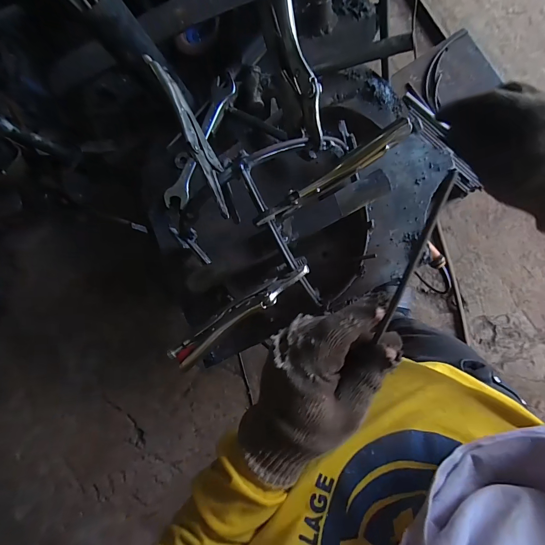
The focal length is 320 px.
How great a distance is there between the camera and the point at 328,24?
1.643ft

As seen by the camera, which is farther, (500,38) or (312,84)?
(500,38)

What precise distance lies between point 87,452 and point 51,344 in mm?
520

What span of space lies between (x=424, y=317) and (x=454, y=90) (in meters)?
0.770

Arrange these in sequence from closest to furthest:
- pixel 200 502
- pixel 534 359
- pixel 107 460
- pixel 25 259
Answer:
pixel 200 502 → pixel 534 359 → pixel 107 460 → pixel 25 259

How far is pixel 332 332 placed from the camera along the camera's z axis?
0.220 meters

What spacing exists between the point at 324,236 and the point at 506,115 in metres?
0.235

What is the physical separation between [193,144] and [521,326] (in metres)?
1.289

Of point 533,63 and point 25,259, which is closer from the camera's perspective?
point 533,63

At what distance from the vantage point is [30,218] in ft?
4.790

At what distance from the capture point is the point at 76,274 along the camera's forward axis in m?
1.416

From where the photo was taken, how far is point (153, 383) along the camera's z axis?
4.539 feet

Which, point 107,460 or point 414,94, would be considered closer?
point 414,94

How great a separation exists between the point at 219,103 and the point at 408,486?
51.7 centimetres

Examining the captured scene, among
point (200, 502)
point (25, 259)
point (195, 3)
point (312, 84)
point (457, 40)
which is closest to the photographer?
point (200, 502)

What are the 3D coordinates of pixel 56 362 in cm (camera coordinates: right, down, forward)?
(-104.6, 43.6, 157.1)

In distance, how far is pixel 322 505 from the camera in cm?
25.5

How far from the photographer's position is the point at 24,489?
58.79 inches

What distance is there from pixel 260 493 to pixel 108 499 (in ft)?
5.077

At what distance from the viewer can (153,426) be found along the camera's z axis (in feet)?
4.541

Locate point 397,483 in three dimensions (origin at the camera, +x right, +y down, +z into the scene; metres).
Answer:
(0.094, 0.158, 0.244)

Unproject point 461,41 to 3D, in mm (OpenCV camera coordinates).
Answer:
(414, -507, 713)

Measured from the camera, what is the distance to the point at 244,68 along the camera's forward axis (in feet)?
1.613
